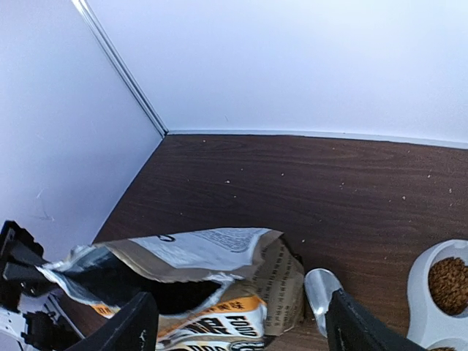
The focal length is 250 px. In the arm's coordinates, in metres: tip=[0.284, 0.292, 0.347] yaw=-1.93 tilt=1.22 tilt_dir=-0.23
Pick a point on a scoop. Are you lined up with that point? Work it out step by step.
Scoop: pixel (320, 281)
Where the gripper would land if lowered straight down: (313, 347)
Gap right in the image: about 0.028 m
Gap up in the image: about 0.090 m
Image right, in the arm's axes = (cos(yaw), sin(yaw)) = (cos(-1.93), sin(-1.93)) = (-0.352, -0.936)
Image up, in the arm's axes = (-sin(yaw), cos(yaw)) = (0.936, -0.352)
Move = gap right * image right + gap up * image up = 0.028 * (-0.352, -0.936) + 0.090 * (0.936, -0.352) = (0.074, -0.058) m
Goal = tip + move = (0.284, 0.292) + (0.074, -0.058) = (0.358, 0.234) m
Distance to move = sqrt(0.074^2 + (-0.058)^2) = 0.094 m
Lined up (within 0.02 m)? 0.094 >= 0.02, so no
